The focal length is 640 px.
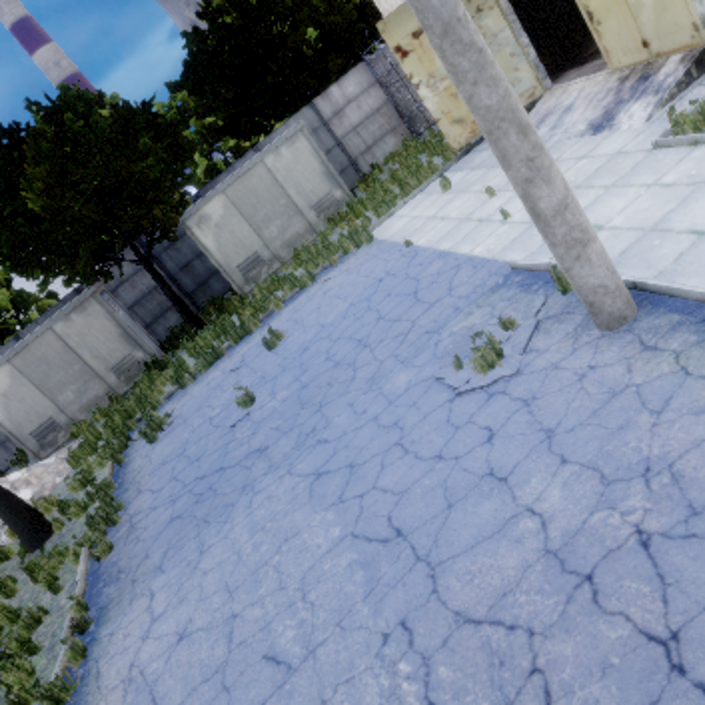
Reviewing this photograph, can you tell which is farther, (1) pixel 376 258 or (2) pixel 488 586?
(1) pixel 376 258

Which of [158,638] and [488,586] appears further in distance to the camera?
[158,638]

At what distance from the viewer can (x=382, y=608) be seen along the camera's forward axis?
593 centimetres

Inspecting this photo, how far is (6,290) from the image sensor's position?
109 ft

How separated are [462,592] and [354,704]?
4.18ft

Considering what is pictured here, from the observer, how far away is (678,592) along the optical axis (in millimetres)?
4173

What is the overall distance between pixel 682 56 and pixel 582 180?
11.2ft

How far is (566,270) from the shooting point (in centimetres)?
689

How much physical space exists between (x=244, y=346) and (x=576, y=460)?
1273 cm

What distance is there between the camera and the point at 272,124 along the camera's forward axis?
27.7 metres

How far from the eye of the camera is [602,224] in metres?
9.38

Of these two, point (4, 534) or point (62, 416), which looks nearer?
point (4, 534)

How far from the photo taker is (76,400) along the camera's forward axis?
2249 centimetres

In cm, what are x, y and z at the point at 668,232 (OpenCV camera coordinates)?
(404, -152, 798)

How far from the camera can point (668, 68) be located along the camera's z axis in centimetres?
1214

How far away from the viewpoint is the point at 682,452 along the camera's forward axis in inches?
200

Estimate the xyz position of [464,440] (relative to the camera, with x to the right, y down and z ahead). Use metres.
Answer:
(1.30, 1.02, 7.24)

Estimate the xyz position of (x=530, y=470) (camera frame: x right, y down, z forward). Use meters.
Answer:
(1.75, 1.15, 6.11)

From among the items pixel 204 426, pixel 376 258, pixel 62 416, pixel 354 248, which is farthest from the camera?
pixel 62 416

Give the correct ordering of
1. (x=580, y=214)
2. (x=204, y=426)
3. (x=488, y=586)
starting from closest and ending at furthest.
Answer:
1. (x=488, y=586)
2. (x=580, y=214)
3. (x=204, y=426)

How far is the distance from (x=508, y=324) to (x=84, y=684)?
23.9 feet

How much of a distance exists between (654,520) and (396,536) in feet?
8.96

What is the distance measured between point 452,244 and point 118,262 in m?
13.2
